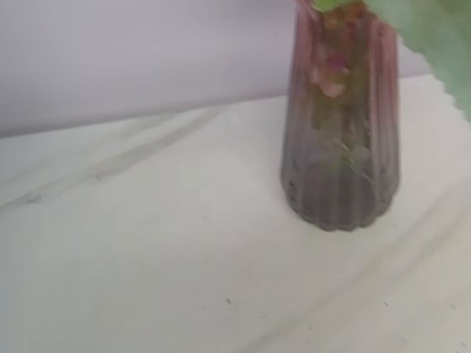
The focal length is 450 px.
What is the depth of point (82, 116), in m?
0.511
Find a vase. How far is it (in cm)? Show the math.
Location: (340, 150)
Edge pixels: (288, 93), (397, 88)
Size in pixels = √((397 − 288)² + (93 − 88)²) = 109 px
Physical size ≈ 7.5 cm
Depth = focal length × physical size / size in pixels = 450 × 7.5 / 109 = 31.0 cm
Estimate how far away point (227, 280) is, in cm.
36.6
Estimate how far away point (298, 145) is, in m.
0.345
